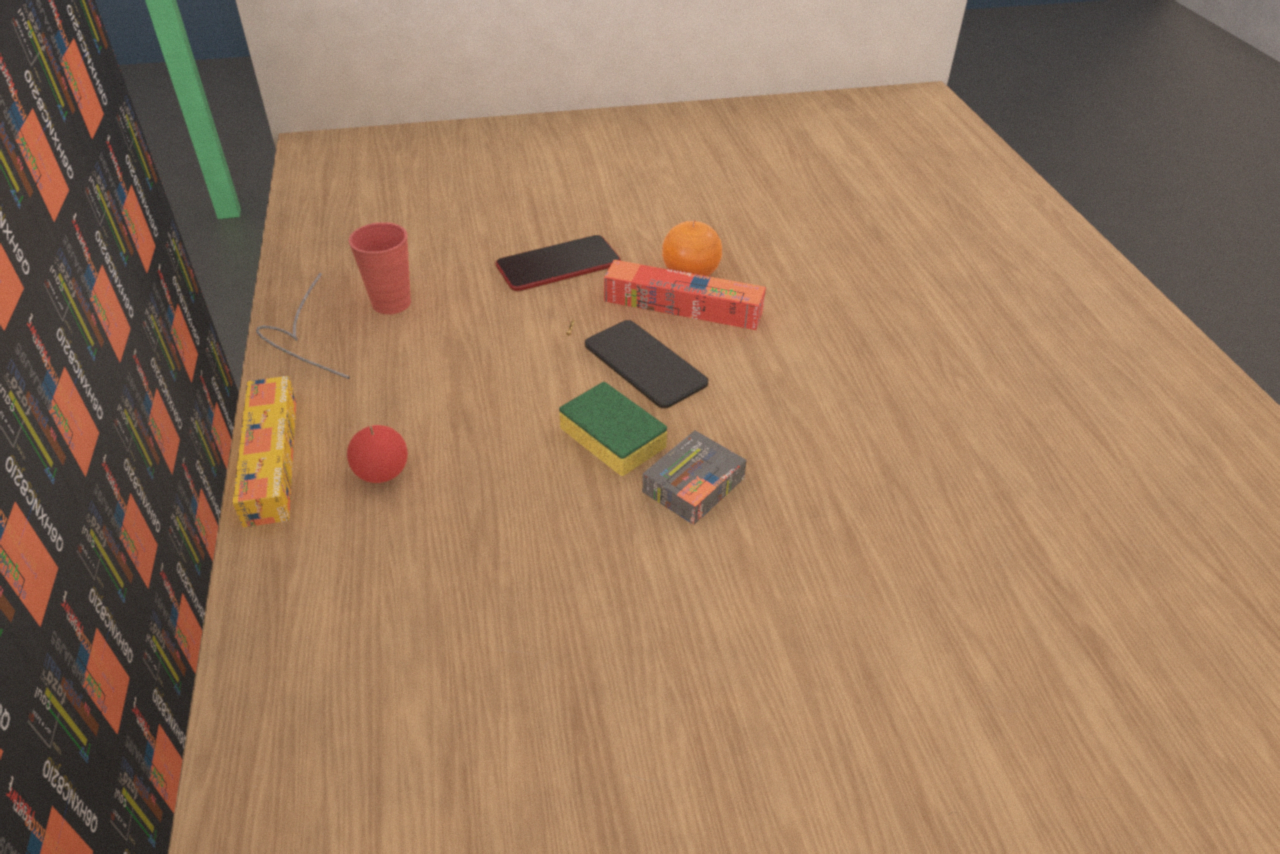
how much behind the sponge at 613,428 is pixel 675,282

About 18.6 cm further away.

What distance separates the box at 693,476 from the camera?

Roughly 95.4 cm.

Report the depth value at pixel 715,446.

Pixel 715,446 sits about 98.6 cm away.

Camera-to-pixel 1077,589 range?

Approximately 89.3 cm.

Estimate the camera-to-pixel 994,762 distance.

Its depth is about 76.5 cm.

